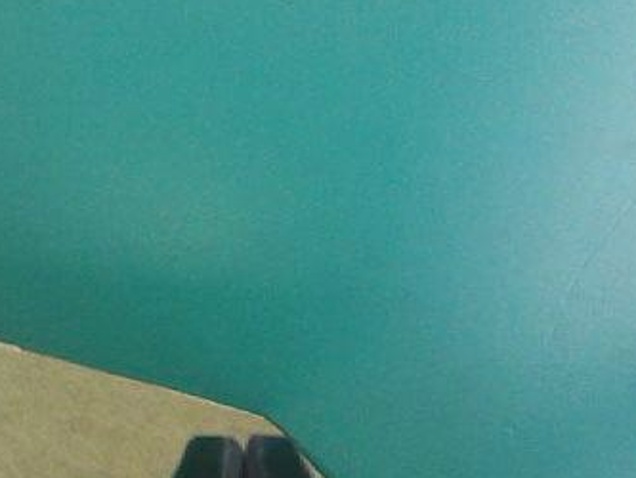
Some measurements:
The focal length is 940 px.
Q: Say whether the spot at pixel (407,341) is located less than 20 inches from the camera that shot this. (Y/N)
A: Y.
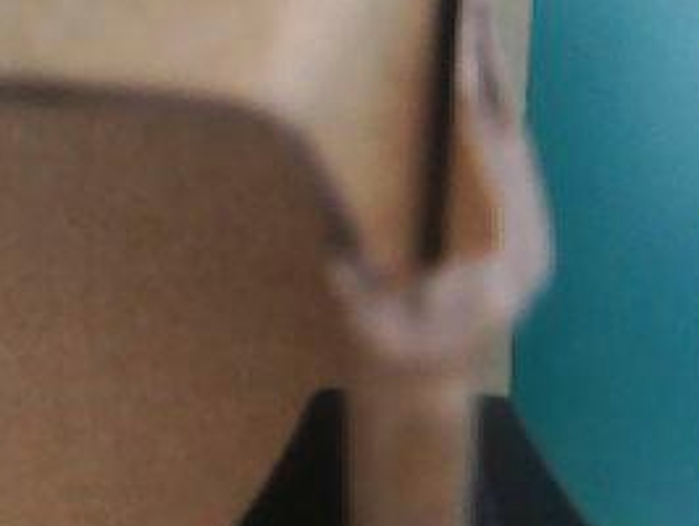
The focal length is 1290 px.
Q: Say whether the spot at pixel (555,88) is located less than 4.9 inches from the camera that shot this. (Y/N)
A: N.
